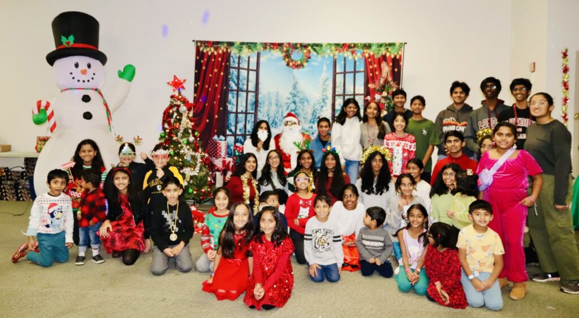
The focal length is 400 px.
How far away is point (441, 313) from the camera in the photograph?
287 cm

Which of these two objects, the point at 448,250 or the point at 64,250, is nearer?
the point at 448,250

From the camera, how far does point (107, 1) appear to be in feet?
24.4

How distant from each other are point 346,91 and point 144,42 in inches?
153

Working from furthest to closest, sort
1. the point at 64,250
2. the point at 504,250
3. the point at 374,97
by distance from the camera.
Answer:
the point at 374,97, the point at 64,250, the point at 504,250

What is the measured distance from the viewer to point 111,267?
381cm

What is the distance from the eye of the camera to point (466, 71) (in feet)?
22.9

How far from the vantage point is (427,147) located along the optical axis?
190 inches

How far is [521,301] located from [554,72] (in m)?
3.94

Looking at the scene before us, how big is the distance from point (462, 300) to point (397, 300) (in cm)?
48

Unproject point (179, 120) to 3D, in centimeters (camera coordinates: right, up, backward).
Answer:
(-177, 63, -636)

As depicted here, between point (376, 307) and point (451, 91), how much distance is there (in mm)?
3079

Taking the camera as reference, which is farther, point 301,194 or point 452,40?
point 452,40

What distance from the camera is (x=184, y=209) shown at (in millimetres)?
3752

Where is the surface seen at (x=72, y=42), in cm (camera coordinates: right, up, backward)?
(-321, 172, -584)

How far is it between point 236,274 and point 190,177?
3.46 meters

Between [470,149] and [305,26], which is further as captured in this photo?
[305,26]

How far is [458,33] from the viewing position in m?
6.95

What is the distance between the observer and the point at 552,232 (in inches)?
132

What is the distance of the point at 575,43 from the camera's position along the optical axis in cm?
555

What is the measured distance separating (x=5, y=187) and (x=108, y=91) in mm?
2507

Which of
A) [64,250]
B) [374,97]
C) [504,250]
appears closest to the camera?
[504,250]

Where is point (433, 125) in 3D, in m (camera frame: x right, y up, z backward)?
(1.78, 0.42, -4.88)
